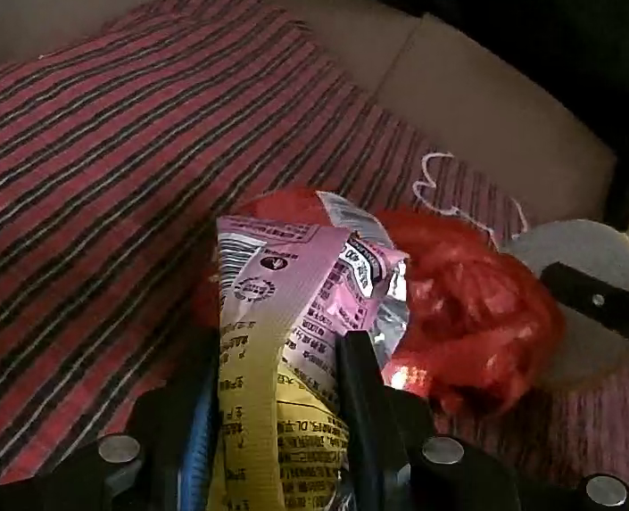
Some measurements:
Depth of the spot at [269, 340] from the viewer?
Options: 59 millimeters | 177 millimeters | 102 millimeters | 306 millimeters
102 millimeters
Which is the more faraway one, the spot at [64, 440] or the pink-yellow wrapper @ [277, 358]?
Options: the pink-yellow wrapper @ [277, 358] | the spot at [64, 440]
the spot at [64, 440]
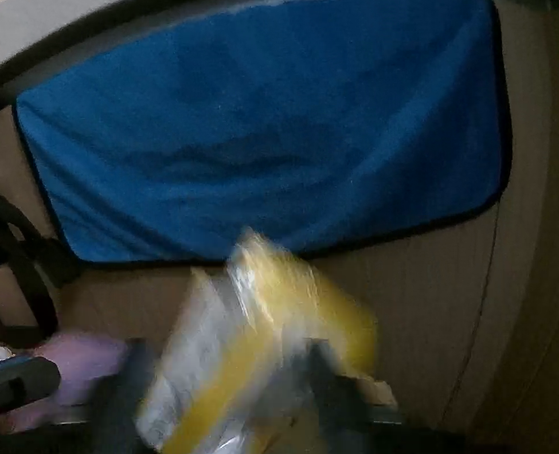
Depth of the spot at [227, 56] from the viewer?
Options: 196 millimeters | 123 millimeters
196 millimeters
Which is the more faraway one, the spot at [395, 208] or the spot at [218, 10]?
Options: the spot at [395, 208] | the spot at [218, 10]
the spot at [395, 208]
